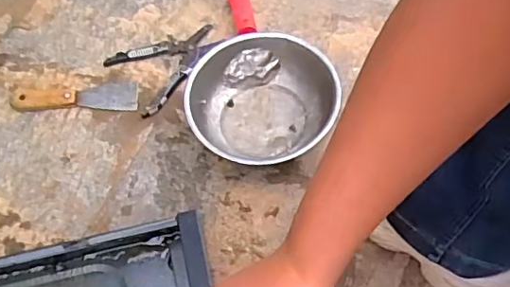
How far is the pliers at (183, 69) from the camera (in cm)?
82.6
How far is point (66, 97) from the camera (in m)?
0.804
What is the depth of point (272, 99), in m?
0.701
